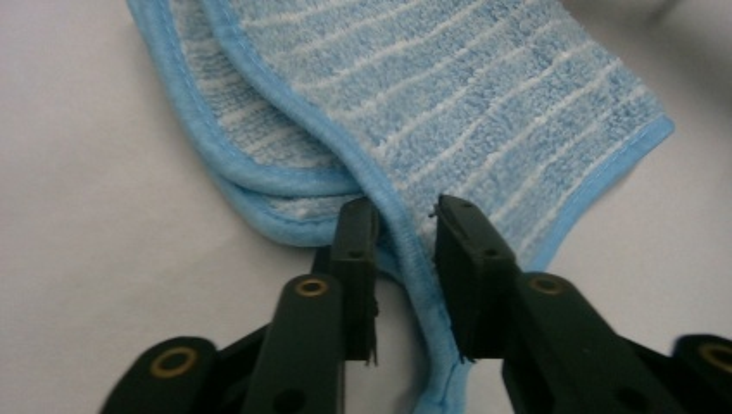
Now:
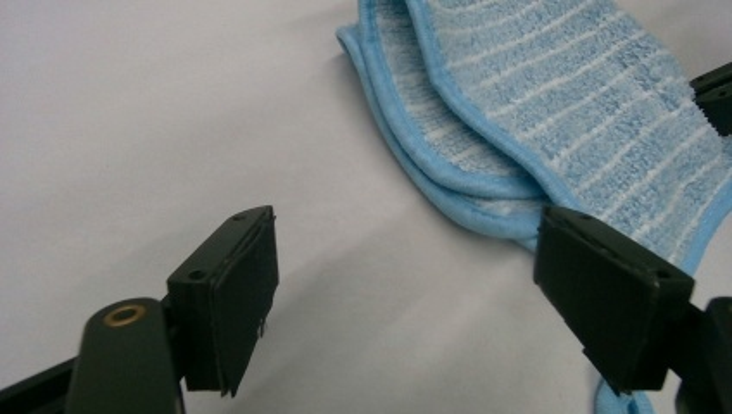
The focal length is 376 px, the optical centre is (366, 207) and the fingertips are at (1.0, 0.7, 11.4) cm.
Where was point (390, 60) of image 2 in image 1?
[179, 21]
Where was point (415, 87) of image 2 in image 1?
[213, 56]
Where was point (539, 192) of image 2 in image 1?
[352, 185]
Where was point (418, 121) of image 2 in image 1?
[212, 101]
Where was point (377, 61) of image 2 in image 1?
[159, 23]
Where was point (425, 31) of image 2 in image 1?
out of view
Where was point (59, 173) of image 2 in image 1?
out of view
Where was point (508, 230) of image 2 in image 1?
[304, 237]
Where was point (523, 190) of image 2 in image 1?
[332, 185]
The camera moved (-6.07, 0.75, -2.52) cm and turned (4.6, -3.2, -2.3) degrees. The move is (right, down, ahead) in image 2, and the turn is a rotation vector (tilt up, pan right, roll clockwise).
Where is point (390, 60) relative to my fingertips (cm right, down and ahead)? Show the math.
In image 1: (179, 21)
Lens distortion: small
Corrected for the turn = (179, 21) rotated by (-4.6, 3.2, 2.3) degrees = (217, 55)
Parallax in x = 217 - 390 = -173 px
Pixels from centre = 217 - 366 = -149 px
Depth = (focal length · move right - pixels from centre · move ahead) / parallax = (376 · (-6.07) - (-149) · (-2.52)) / (-173) = (-2282.32 - 375.48) / (-173) = -2657.8 / (-173) = 15.4 cm
Right of the camera = (x - centre x) · depth / focal length = (390 - 366) · 15.4 / 376 = 1.0 cm
Down from the camera = (y - centre y) · depth / focal length = (60 - 207) · 15.4 / 376 = -6.0 cm
From the fingertips = (right, down, depth) - fingertips = (1.0, -6.0, 15.4) - (1.0, 0.7, 11.4) = (0.0, -6.7, 4.0) cm
Between the fingers? no
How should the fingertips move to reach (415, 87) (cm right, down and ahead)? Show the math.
In image 1: (213, 56)
Lens distortion: small
Corrected for the turn = (213, 56) rotated by (-4.6, 3.2, 2.3) degrees = (246, 87)
Parallax in x = 246 - 415 = -169 px
Pixels from centre = 246 - 366 = -120 px
Depth = (focal length · move right - pixels from centre · move ahead) / parallax = (376 · (-6.07) - (-120) · (-2.52)) / (-169) = (-2282.32 - 302.4) / (-169) = -2584.72 / (-169) = 15.3 cm
Right of the camera = (x - centre x) · depth / focal length = (415 - 366) · 15.3 / 376 = 2.0 cm
Down from the camera = (y - centre y) · depth / focal length = (87 - 207) · 15.3 / 376 = -4.9 cm
From the fingertips = (right, down, depth) - fingertips = (2.0, -4.9, 15.3) - (1.0, 0.7, 11.4) = (1.0, -5.6, 3.9) cm
Between the fingers? no
